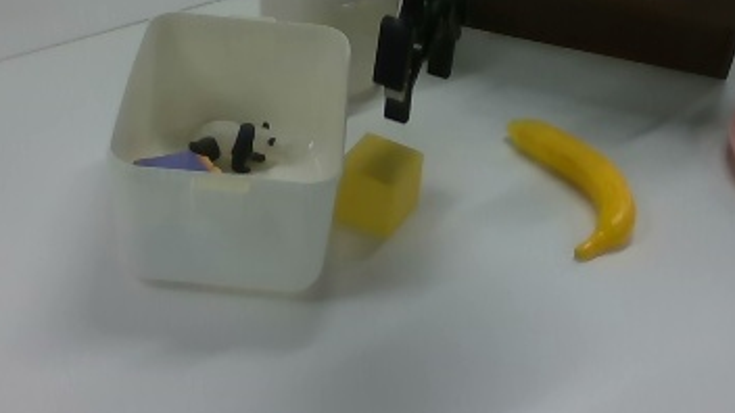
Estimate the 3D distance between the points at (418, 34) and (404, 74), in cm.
4.0
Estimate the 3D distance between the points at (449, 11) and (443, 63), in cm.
8.2
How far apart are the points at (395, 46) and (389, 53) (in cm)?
0.8
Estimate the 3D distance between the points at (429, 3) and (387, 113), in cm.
10.2
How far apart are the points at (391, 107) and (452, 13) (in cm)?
9.5
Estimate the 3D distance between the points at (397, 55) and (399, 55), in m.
0.002
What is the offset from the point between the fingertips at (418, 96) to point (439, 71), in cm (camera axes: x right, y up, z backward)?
2.1, 2.2, -3.2
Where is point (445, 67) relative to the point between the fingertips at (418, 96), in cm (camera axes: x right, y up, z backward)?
2.6, 2.6, -2.7
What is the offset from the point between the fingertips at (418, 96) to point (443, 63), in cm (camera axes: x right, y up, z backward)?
2.4, 3.0, -2.6
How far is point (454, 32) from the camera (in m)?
1.112
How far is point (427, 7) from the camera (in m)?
1.033
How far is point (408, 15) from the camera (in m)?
1.031
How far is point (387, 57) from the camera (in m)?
1.025
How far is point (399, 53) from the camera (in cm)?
101.8
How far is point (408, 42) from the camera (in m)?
1.014
